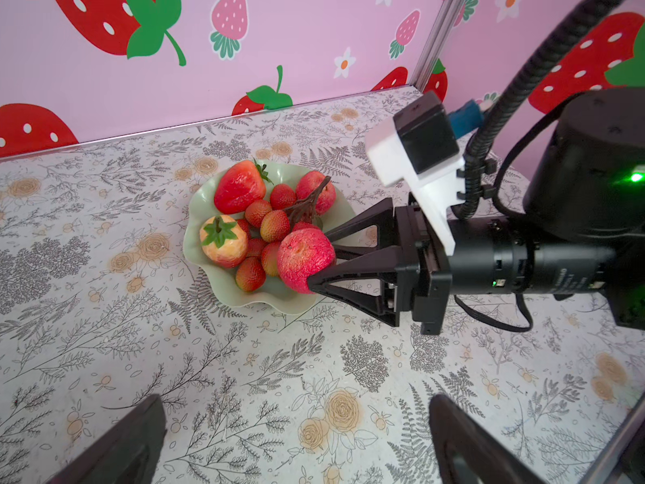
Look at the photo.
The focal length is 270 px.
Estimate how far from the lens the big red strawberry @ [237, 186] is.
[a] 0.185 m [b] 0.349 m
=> [b]
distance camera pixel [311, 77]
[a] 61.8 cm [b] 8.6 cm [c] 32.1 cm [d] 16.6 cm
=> [a]
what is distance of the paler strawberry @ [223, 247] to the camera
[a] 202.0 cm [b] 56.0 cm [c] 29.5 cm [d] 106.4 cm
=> [c]
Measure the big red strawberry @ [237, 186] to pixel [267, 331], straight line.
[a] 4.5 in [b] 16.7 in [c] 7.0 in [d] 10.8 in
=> [c]
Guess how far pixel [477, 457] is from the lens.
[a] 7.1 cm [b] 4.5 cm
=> [a]
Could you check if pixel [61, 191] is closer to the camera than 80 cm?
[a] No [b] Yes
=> [b]
